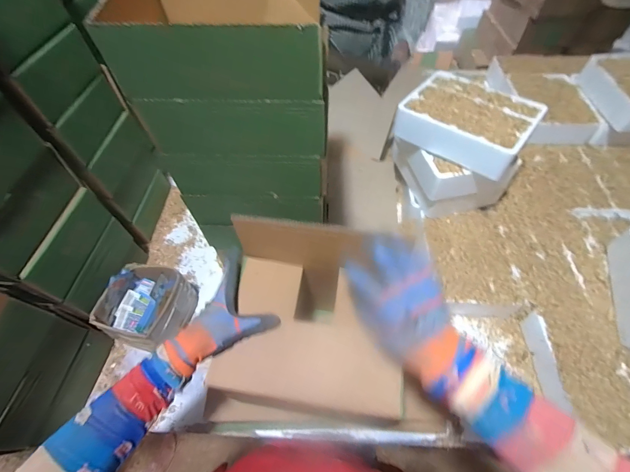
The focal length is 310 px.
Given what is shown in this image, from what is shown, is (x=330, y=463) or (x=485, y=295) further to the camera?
(x=330, y=463)

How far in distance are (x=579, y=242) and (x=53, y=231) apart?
1.042 metres

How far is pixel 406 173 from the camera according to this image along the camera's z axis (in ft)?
2.576

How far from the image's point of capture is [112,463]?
33.2cm

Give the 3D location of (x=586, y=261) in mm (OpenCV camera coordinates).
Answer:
(589, 55, 675)

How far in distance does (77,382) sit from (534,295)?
2.890ft

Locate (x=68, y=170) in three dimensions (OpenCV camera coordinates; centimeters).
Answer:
(-42.4, -11.3, 53.6)

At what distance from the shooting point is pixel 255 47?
0.478 metres

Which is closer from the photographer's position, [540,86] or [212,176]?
[212,176]

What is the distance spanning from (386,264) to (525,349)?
1.672 feet

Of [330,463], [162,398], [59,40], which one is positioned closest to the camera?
[162,398]

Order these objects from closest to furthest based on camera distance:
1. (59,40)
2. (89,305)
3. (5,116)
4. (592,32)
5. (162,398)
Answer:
(162,398), (5,116), (59,40), (89,305), (592,32)

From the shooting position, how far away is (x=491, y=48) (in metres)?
1.714

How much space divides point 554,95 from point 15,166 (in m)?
1.231

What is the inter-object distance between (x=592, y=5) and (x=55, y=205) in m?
2.189

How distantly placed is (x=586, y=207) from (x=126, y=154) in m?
1.090

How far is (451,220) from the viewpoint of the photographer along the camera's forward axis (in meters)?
0.727

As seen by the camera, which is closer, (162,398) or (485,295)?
(162,398)

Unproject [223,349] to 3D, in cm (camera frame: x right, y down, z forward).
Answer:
(-11.6, 14.3, 39.5)

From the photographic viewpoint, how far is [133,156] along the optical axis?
0.721 metres

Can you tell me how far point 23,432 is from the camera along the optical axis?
46.2cm

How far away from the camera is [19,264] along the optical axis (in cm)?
45.7

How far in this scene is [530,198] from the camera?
0.766m
